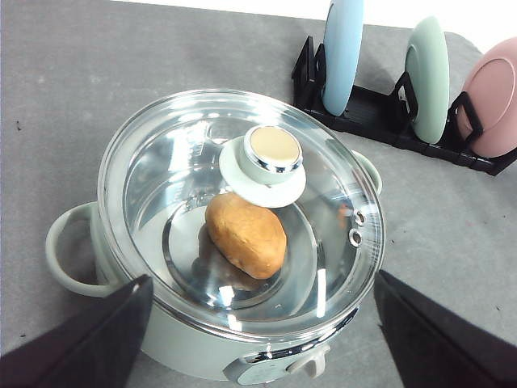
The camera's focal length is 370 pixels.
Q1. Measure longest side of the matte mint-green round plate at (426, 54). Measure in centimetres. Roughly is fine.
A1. about 19 cm

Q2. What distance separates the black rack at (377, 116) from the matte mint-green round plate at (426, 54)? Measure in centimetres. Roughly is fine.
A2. about 15 cm

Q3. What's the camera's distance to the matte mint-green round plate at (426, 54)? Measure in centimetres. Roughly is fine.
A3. about 55 cm

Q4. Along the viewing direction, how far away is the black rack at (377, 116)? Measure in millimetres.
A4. about 676 mm

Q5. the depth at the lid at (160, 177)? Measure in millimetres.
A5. about 361 mm

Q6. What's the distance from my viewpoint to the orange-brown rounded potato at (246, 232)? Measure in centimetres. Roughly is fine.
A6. about 33 cm

